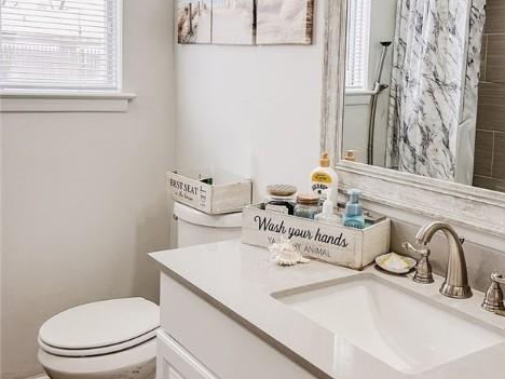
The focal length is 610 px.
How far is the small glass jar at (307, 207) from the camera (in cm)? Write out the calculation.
Opposite edges: (311, 192), (311, 219)
True size ≈ 7.3 cm
Size in the image = 219 − 192 = 27 px
Depth = focal length × true size ÷ size in the image = 610 × 7.3 ÷ 27 = 164.9 cm
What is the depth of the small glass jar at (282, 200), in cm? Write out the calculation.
Opposite edges: (265, 202), (295, 202)
True size ≈ 8.5 cm
Size in the image = 295 − 265 = 30 px
Depth = focal length × true size ÷ size in the image = 610 × 8.5 ÷ 30 = 172.8 cm
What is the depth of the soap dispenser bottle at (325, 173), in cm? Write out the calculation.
Opposite edges: (326, 151), (326, 198)
True size ≈ 13.2 cm
Size in the image = 198 − 151 = 47 px
Depth = focal length × true size ÷ size in the image = 610 × 13.2 ÷ 47 = 171.3 cm
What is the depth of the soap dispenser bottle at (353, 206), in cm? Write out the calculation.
Opposite edges: (353, 189), (353, 228)
True size ≈ 10.0 cm
Size in the image = 228 − 189 = 39 px
Depth = focal length × true size ÷ size in the image = 610 × 10.0 ÷ 39 = 156.4 cm
